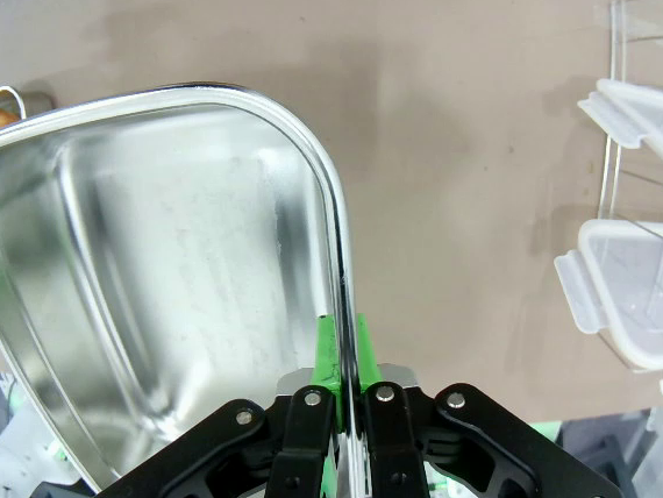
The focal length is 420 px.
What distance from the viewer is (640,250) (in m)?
0.289

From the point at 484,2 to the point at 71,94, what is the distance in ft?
1.202

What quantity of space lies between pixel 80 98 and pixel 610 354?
588mm

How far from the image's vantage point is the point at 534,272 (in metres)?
0.353

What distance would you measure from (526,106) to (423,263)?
0.159 m

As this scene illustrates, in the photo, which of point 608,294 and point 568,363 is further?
point 568,363

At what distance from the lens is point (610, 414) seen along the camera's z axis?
1.342 ft

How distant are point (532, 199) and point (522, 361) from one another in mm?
166

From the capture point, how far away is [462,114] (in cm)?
31.1

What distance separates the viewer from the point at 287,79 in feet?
1.021

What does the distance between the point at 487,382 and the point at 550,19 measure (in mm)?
345

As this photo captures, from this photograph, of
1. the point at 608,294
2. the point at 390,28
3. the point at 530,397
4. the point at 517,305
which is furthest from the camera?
the point at 530,397

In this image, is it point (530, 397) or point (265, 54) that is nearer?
point (265, 54)

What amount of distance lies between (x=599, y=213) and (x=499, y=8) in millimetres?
198

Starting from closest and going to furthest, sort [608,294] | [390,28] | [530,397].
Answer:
[608,294]
[390,28]
[530,397]

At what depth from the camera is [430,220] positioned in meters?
0.343

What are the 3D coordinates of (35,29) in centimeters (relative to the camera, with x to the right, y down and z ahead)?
(-29.0, -21.3, 30.0)

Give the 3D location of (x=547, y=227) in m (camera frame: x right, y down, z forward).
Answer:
(0.188, -0.019, 0.338)

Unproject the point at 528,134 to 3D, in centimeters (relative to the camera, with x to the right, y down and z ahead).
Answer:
(16.0, -9.4, 31.2)

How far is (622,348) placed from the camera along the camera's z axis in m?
0.215

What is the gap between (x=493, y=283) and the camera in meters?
0.359

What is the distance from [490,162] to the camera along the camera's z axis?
12.70 inches
